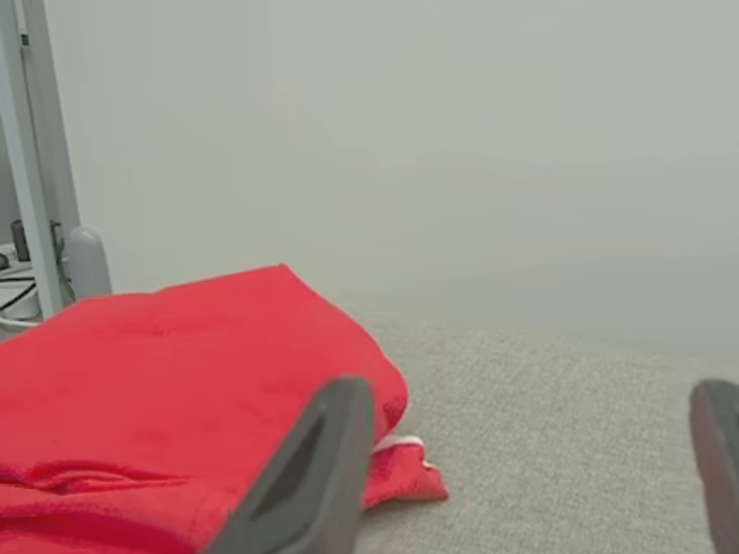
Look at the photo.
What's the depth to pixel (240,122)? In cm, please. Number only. 85.2
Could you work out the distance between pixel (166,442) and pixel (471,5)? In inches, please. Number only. 20.3
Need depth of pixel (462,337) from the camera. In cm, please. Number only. 45.1
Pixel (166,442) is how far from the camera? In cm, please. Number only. 29.7
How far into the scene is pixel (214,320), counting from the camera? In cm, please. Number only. 37.3
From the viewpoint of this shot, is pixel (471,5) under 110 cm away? Yes
